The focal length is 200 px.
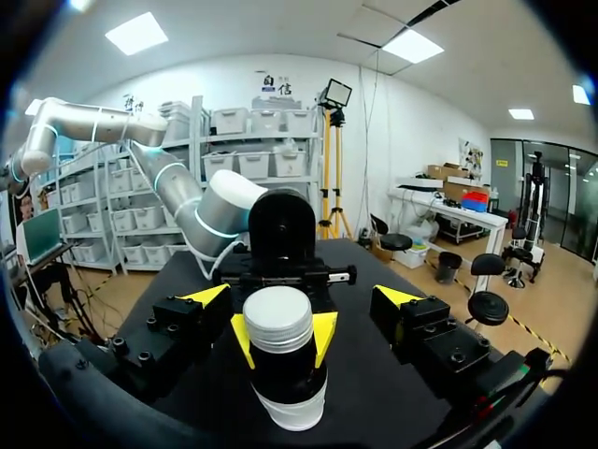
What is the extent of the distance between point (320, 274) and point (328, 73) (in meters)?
2.691

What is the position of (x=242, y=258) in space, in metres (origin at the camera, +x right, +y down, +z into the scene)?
(-0.068, 0.042, 0.211)

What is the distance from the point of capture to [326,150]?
1.683 m

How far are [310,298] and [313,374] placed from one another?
0.207ft

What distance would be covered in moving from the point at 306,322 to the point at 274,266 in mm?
100

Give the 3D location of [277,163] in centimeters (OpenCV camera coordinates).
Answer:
(-22.4, -50.7, 167.9)

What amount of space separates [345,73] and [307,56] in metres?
0.546

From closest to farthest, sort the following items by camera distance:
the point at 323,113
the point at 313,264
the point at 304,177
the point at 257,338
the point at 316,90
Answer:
the point at 257,338 < the point at 313,264 < the point at 323,113 < the point at 304,177 < the point at 316,90

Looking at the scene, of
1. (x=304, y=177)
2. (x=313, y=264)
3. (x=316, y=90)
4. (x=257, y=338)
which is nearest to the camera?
(x=257, y=338)

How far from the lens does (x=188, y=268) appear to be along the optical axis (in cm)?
51.9

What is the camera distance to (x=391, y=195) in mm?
2377

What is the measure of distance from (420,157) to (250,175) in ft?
8.475

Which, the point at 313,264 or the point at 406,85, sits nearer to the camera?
the point at 313,264

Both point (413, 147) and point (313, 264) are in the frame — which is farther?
point (413, 147)

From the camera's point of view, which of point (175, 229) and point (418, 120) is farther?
point (418, 120)

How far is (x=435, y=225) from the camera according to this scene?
2.595m

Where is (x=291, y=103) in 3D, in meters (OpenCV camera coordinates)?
(-0.135, -1.385, 2.034)

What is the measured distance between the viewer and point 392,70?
2.023 meters

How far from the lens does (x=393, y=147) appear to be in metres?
2.472

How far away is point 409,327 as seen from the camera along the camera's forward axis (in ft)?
0.221

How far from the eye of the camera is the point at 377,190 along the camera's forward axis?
101.48 inches

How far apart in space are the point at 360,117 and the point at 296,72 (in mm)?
1007

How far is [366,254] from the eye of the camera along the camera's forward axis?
0.628 m
